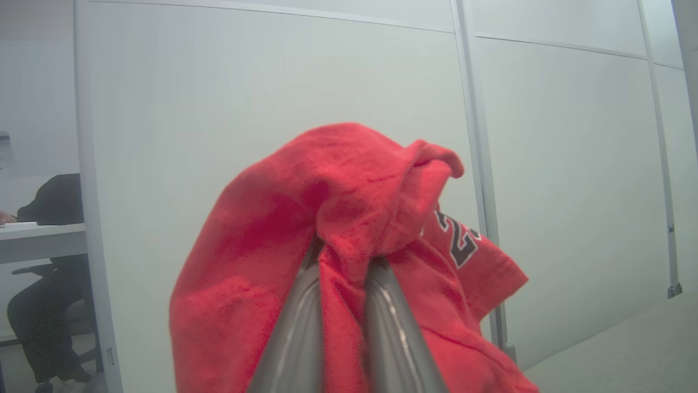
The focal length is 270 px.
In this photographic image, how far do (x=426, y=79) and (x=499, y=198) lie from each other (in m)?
0.432

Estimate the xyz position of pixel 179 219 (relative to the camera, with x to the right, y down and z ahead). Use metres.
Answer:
(-0.358, 0.025, 0.551)

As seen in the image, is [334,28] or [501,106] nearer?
[334,28]

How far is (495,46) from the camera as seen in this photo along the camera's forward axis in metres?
0.811

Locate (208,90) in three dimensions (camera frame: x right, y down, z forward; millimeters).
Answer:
(-307, -253, 568)

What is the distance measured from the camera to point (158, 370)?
1.754ft

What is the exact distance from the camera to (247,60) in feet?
1.945

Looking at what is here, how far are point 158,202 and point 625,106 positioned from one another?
1653 millimetres

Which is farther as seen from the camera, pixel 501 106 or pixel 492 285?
pixel 501 106

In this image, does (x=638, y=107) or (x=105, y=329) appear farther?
(x=638, y=107)

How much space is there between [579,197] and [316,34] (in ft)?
3.436

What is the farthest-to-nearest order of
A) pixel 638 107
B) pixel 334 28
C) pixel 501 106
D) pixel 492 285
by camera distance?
pixel 638 107 > pixel 501 106 > pixel 334 28 > pixel 492 285

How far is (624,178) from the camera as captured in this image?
3.389ft

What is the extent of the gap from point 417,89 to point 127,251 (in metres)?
0.792

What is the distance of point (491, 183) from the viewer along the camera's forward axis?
82.7 centimetres

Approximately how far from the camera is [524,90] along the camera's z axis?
2.800 ft

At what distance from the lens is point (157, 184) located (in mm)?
538

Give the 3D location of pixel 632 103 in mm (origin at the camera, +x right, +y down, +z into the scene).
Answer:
(1185, -435, 1044)

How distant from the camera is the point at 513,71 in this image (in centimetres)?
83.6

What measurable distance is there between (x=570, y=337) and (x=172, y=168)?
1.368 metres

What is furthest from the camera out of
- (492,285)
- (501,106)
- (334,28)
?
(501,106)

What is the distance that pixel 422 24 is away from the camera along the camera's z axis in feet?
2.405

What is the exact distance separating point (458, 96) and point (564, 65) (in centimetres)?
49.3
